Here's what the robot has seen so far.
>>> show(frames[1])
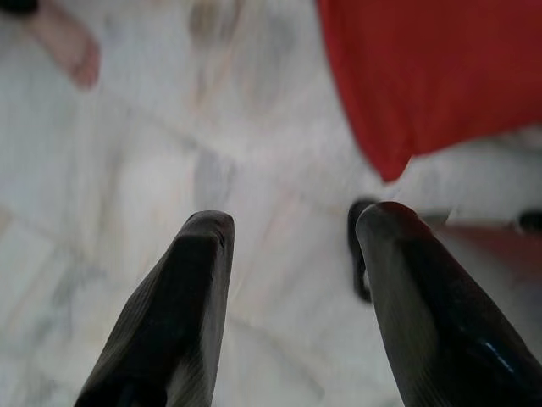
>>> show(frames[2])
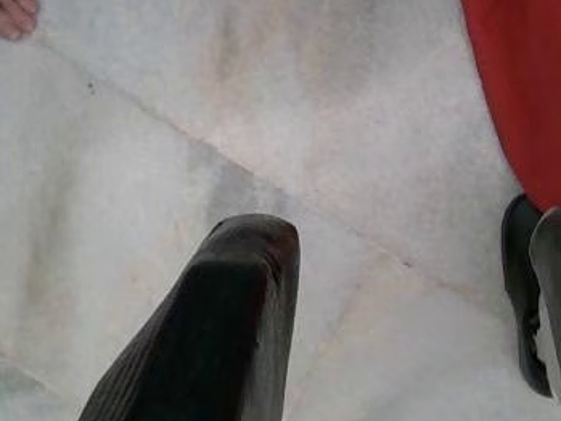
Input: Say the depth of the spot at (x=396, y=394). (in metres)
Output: 0.64
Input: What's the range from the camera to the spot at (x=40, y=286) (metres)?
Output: 0.74
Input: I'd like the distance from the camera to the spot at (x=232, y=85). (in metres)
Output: 0.67
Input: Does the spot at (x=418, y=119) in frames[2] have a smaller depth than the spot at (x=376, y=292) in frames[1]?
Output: no
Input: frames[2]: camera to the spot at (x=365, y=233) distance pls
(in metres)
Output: 0.64
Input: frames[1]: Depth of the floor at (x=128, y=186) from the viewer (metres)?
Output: 0.68
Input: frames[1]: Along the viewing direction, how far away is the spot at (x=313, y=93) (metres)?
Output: 0.62
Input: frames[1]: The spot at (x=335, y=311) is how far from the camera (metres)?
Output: 0.65
